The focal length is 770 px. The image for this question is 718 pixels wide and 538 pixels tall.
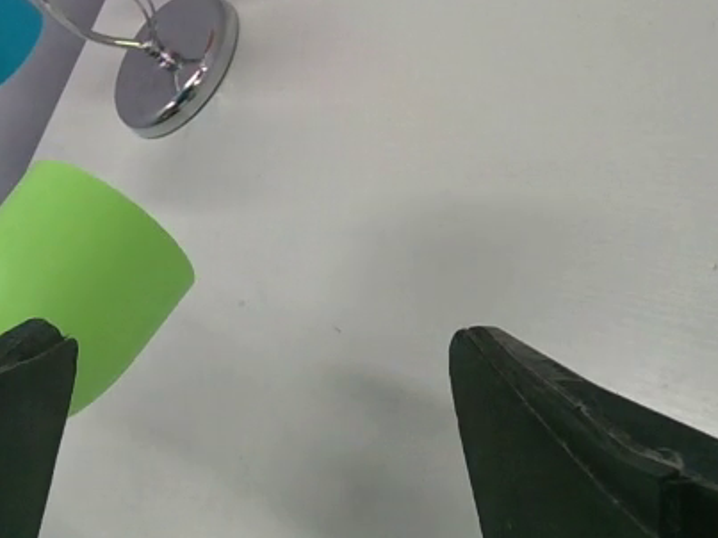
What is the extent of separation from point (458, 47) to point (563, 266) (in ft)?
0.580

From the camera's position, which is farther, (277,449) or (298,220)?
(298,220)

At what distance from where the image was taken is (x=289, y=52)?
2.002 feet

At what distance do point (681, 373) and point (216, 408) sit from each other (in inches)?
11.41

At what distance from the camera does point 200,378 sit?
1.758 ft

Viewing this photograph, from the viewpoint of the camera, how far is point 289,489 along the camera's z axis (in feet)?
1.503

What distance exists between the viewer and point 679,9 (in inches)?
16.68

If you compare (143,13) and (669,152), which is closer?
(669,152)

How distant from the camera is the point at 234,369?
519 millimetres

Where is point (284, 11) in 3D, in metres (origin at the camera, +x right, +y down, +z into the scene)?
(-0.064, -0.216, 0.635)

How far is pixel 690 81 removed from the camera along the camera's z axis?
0.406m

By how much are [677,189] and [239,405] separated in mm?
289

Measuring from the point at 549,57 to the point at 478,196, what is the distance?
0.093m

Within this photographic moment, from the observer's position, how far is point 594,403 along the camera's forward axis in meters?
0.103

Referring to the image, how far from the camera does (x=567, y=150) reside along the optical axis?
1.420 ft

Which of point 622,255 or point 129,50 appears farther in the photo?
point 129,50

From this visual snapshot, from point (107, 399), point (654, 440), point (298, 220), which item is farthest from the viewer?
point (107, 399)

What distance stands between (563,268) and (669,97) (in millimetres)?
103

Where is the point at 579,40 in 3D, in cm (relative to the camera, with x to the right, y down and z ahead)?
(12.6, -13.2, 45.4)

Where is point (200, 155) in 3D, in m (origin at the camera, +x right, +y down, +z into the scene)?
(-0.134, -0.095, 0.632)

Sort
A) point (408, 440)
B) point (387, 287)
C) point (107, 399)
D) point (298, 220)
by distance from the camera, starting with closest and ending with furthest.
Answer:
point (408, 440) → point (387, 287) → point (298, 220) → point (107, 399)

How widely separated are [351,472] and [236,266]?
0.187 m

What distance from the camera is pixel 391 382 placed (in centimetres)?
44.4
